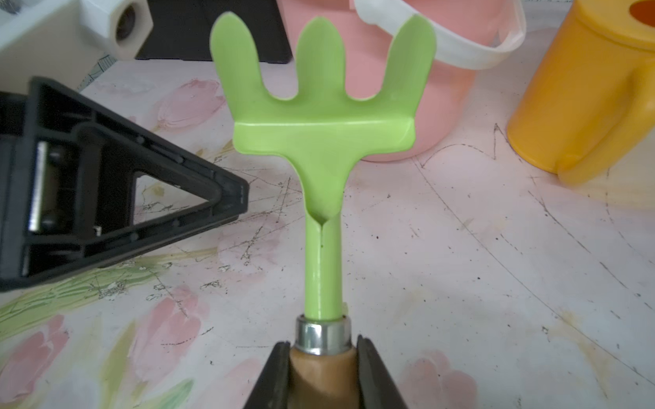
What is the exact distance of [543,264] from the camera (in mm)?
219

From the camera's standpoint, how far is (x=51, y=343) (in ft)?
0.776

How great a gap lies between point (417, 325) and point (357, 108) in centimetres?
17.5

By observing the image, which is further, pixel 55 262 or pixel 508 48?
pixel 508 48

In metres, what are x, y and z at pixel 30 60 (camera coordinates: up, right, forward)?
(0.057, -0.126, 0.108)

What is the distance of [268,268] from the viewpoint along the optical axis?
0.247 meters

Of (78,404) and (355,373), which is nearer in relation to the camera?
(355,373)

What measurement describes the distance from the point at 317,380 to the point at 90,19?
170 millimetres

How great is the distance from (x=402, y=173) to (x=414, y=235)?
68mm

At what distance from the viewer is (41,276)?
0.083m

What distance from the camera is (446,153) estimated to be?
0.946 ft

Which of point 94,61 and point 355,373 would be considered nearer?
point 355,373

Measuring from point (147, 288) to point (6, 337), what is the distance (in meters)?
0.140

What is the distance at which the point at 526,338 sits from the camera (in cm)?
19.5

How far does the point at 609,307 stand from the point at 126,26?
0.356 m

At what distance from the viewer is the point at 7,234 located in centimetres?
7.9

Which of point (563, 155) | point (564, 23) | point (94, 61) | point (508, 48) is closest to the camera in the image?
point (94, 61)

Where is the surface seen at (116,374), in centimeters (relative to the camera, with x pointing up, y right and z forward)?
(-13.3, -17.7, 21.6)

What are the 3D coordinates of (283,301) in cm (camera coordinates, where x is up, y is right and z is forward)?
(-7.9, -3.9, 23.0)

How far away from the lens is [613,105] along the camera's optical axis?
194 millimetres

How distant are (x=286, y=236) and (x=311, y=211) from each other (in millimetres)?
176

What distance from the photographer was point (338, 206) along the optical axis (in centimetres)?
9.3

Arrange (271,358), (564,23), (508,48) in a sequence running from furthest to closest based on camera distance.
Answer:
(564,23) > (508,48) > (271,358)
